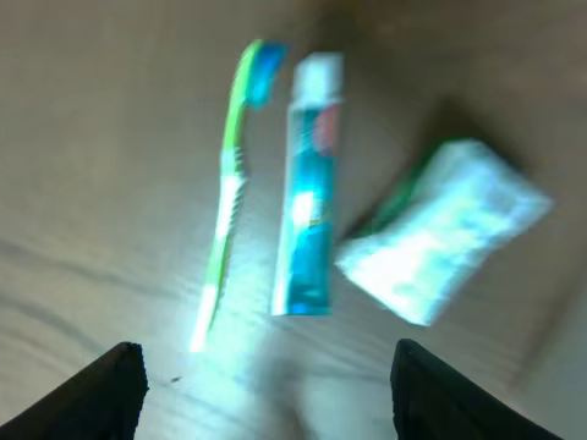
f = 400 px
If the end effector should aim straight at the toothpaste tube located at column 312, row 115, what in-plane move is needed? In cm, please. right by 2.7 cm, up by 3.4 cm
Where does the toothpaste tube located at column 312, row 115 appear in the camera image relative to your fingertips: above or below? above
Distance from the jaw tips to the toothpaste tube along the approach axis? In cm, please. about 12.2 cm
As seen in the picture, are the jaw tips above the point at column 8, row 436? yes
